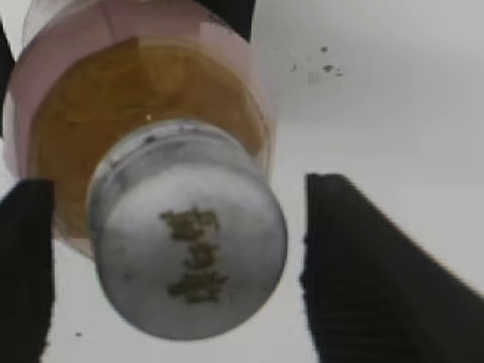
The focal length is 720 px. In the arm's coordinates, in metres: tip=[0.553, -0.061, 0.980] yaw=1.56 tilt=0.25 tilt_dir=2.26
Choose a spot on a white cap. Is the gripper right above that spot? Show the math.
White cap: at (188, 231)
Going straight down, the gripper lands at: (184, 232)
Offset right in the image: about -0.001 m
Offset up in the image: about 0.006 m
Image right, in the arm's axes = (cos(yaw), sin(yaw)) = (cos(1.56), sin(1.56)) = (0.011, 1.000)
Image up, in the arm's axes = (-sin(yaw), cos(yaw)) = (-1.000, 0.011)
Move = offset right * image right + offset up * image up = -0.001 * (0.011, 1.000) + 0.006 * (-1.000, 0.011) = (-0.006, -0.001) m
New position = tip + move = (0.553, -0.061) + (-0.006, -0.001) = (0.547, -0.062) m
Distance to move = sqrt((-0.006)^2 + (-0.001)^2) = 0.006 m
Lined up (within 0.02 m)? 0.006 < 0.02, so yes
